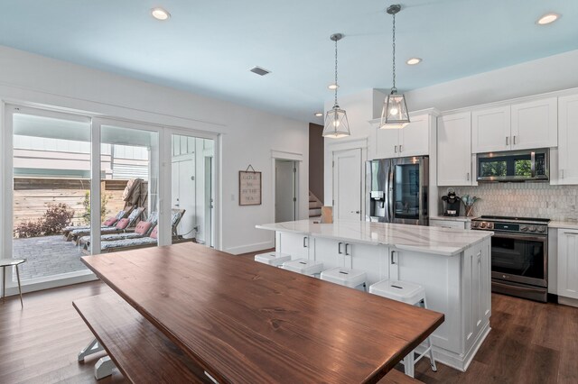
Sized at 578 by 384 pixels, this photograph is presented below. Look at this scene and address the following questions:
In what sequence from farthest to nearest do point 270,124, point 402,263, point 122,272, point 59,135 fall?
point 270,124 > point 59,135 > point 402,263 > point 122,272

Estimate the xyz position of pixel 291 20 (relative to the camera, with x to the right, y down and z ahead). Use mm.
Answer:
(22, -1701, 2885)

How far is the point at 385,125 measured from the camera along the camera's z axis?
2752mm

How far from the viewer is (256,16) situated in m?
2.82

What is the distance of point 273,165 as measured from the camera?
6473mm

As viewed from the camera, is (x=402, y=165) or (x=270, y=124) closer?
(x=402, y=165)

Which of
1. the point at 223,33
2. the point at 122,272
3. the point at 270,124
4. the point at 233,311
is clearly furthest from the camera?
the point at 270,124

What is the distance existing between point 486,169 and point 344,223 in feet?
6.98

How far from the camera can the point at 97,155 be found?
4184mm

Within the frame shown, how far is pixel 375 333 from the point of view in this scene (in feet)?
3.14

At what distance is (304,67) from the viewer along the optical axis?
3.99 meters

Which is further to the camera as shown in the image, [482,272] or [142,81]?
[142,81]

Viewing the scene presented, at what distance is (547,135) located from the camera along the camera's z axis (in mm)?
3475

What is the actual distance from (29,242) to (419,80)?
19.4 ft

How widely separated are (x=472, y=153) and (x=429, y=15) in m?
2.06

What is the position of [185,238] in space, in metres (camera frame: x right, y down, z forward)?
(-1.91, 0.86, 5.39)

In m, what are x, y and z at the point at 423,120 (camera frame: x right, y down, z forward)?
(1.94, -1.04, 4.21)

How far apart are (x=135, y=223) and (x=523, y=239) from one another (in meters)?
5.30

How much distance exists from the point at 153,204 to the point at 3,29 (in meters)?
2.67

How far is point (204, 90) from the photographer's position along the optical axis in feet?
16.2

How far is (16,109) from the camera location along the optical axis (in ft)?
11.8

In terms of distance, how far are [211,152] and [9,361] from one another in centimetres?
395

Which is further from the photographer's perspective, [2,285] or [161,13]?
[2,285]
